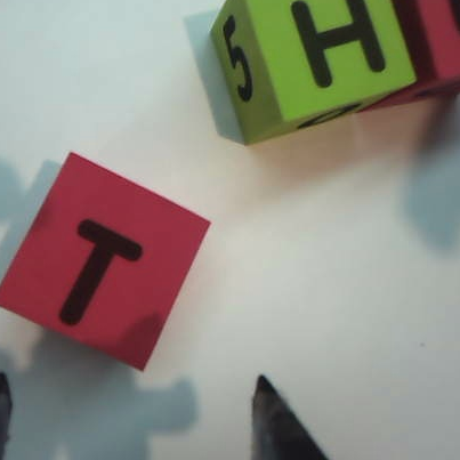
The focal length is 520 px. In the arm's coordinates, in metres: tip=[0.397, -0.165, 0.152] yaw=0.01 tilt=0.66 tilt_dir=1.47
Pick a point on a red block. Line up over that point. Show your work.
Red block: pixel (98, 268)
Spot straight below the gripper: (130, 343)
Gap right in the picture ≈ -0.011 m
Gap up in the picture ≈ 0.022 m
Picture right, in the arm's axes = (cos(yaw), sin(yaw)) = (cos(0.01), sin(0.01)) = (1.000, 0.010)
Picture up, in the arm's axes = (-sin(yaw), cos(yaw)) = (-0.010, 1.000)
Move = gap right × picture right + gap up × picture up = -0.011 × (1.000, 0.010) + 0.022 × (-0.010, 1.000) = (-0.011, 0.022) m
Target = tip + move = (0.397, -0.165) + (-0.011, 0.022) = (0.386, -0.143) m
Distance to move = √((-0.011)² + 0.022²) = 0.025 m
Lined up before moving (within 0.02 m)? 0.025 ≥ 0.02, so no
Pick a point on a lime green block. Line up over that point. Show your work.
Lime green block: pixel (306, 34)
Spot straight below the gripper: (130, 343)
Gap right in the picture ≈ 0.054 m
Gap up in the picture ≈ 0.101 m
Picture right, in the arm's axes = (cos(yaw), sin(yaw)) = (cos(0.01), sin(0.01)) = (1.000, 0.010)
Picture up, in the arm's axes = (-sin(yaw), cos(yaw)) = (-0.010, 1.000)
Move = gap right × picture right + gap up × picture up = 0.054 × (1.000, 0.010) + 0.101 × (-0.010, 1.000) = (0.053, 0.102) m
Target = tip + move = (0.397, -0.165) + (0.053, 0.102) = (0.450, -0.063) m
Distance to move = √(0.053² + 0.102²) = 0.115 m
Lined up before moving (within 0.02 m)? 0.115 ≥ 0.02, so no
